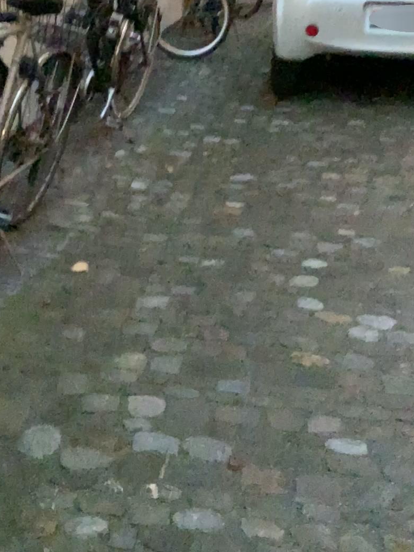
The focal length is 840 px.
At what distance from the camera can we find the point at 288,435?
2.05 meters

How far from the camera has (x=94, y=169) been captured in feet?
12.4

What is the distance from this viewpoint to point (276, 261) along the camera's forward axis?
2.95 meters

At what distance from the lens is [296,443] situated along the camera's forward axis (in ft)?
6.65

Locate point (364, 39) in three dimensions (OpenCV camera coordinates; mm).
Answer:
(906, -1357, 4772)

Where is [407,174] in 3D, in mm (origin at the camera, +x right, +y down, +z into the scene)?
(918, -467, 3875)

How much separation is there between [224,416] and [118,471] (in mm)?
335

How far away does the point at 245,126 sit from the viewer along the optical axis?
4.59 m

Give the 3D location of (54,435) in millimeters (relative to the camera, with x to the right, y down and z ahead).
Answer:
(-361, 376, 2032)

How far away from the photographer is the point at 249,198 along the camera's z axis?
353cm

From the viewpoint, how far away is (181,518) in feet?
5.83

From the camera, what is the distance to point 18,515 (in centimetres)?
178

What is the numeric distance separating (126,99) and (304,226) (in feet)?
5.68

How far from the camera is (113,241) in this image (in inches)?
121
